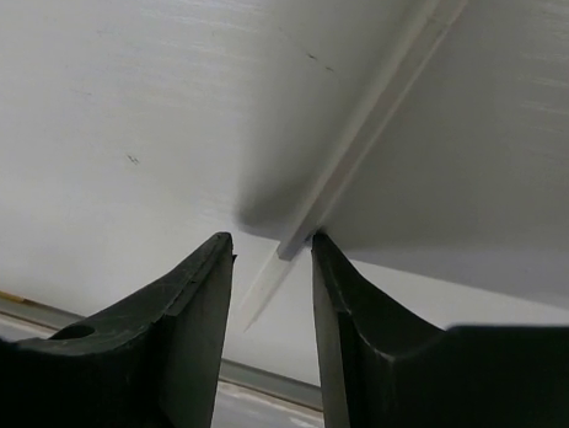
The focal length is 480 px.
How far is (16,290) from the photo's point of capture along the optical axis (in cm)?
31.5

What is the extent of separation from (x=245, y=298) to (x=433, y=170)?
0.392ft

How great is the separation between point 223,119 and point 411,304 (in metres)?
0.094

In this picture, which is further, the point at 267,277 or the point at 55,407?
the point at 267,277

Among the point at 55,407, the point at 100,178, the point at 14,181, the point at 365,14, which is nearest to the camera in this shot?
the point at 55,407

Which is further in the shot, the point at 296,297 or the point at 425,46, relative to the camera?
the point at 296,297

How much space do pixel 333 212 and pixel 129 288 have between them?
5.76 inches

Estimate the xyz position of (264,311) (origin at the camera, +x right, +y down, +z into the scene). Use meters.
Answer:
(-0.008, 0.042, 0.212)

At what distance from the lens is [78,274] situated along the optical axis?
246 mm

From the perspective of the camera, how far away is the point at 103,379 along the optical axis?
49mm

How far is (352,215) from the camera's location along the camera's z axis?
131 millimetres

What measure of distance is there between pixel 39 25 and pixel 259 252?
9.5 cm

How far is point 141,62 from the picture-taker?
0.340 feet

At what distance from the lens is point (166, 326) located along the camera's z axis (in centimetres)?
7.9

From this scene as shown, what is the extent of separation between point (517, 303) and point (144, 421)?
0.394ft

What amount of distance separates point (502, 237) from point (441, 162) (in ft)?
0.103

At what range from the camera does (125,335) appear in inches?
2.90

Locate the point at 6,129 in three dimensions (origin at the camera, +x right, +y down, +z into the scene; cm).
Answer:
(-8.4, -2.6, 14.5)

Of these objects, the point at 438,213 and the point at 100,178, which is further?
the point at 100,178

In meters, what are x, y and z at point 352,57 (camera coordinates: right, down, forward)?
(0.012, -0.029, 0.087)

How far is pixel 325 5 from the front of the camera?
79 mm

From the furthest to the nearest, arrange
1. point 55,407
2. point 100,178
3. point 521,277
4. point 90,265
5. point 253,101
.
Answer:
point 90,265, point 100,178, point 521,277, point 253,101, point 55,407

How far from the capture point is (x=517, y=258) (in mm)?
126
